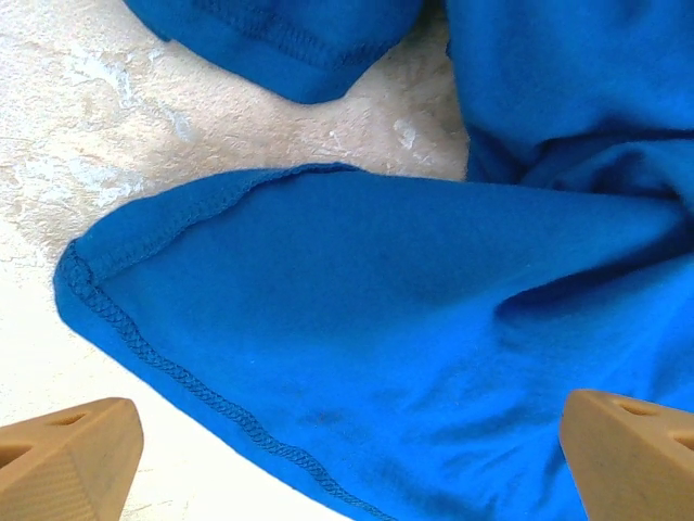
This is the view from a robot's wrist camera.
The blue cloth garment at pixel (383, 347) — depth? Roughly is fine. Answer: 13 cm.
